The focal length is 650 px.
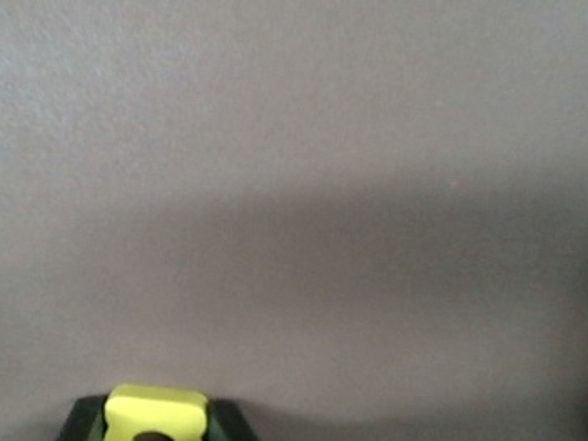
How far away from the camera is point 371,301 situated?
0.154 m

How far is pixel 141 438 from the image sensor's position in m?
0.152

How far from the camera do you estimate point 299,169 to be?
0.150 m

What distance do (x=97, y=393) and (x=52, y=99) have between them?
7.1cm

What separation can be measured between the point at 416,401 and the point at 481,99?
0.233 feet

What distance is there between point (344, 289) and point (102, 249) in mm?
57

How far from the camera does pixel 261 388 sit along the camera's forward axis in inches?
6.09

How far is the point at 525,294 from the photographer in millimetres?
155

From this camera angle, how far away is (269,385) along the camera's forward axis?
0.155 m

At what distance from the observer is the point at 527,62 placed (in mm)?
150

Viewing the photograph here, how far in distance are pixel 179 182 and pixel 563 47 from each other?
91 mm

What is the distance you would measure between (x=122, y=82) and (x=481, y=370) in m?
0.106

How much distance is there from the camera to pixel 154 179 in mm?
148

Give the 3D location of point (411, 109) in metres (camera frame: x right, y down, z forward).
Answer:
(0.026, -0.025, 0.150)

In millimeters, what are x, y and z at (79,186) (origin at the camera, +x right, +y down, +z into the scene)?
(-50, -8, 147)

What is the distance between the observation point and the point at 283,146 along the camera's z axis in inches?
5.86

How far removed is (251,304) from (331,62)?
0.192 ft

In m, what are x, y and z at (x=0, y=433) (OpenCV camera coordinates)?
(-0.072, 0.053, 0.152)
